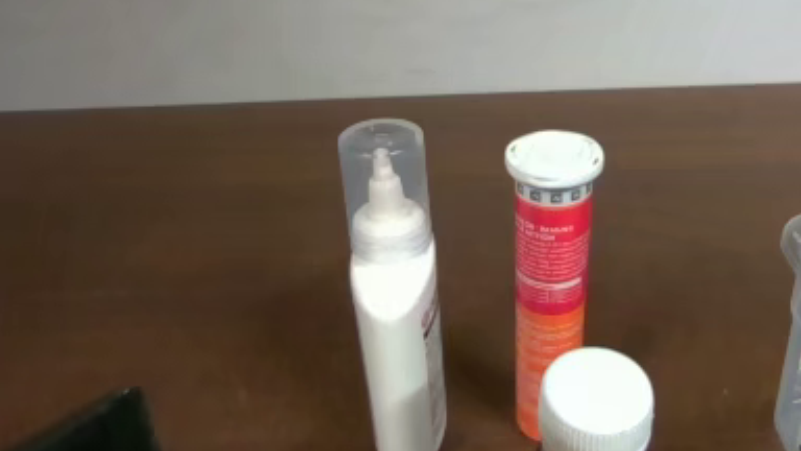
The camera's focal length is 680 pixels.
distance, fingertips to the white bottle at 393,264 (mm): 152
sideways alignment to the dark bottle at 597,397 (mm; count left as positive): -29
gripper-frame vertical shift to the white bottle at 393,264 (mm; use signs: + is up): -62
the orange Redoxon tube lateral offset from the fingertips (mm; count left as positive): -23
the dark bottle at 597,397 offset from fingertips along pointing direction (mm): 62
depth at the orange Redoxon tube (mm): 236
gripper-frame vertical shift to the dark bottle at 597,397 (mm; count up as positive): -56
